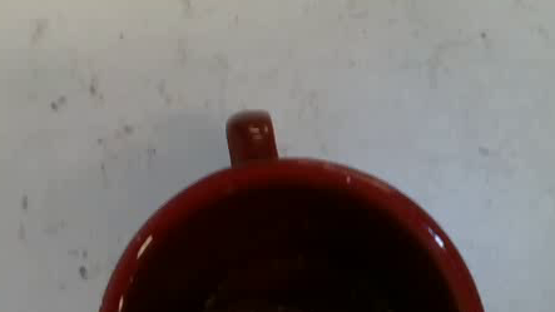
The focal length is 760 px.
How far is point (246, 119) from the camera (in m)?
0.24
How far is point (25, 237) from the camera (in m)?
0.30
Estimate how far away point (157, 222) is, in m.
0.20
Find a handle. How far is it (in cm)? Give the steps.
Position in the image: (249, 128)
Edge pixels: (227, 140), (274, 132)
Apparent size = √((274 - 227)² + (140 - 132)²) = 48 px
True size ≈ 1.5 cm
Depth = focal length × true size / apparent size = 760 × 1.5 / 48 = 23.8 cm
